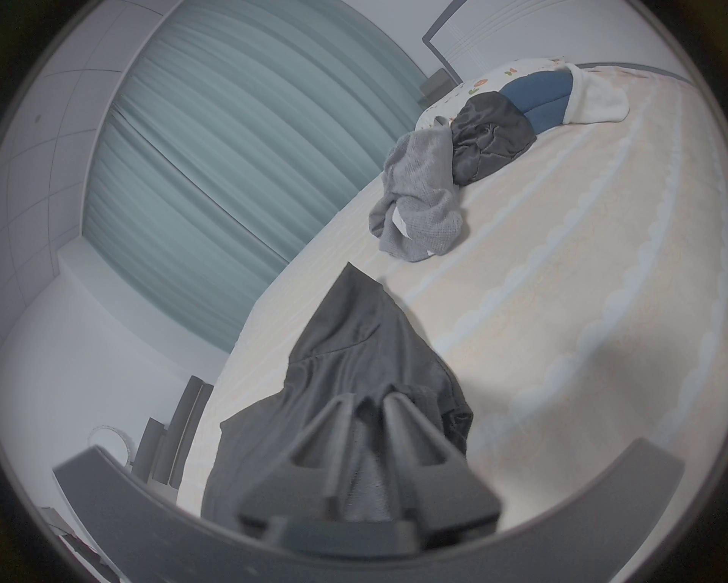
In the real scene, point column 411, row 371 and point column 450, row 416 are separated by 0.05 m, point to point.
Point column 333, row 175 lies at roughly 1.25 m from the camera.
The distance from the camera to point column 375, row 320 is 0.22 m.
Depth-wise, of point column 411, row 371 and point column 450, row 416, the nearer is point column 450, row 416.
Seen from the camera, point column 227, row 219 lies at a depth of 1.32 m.
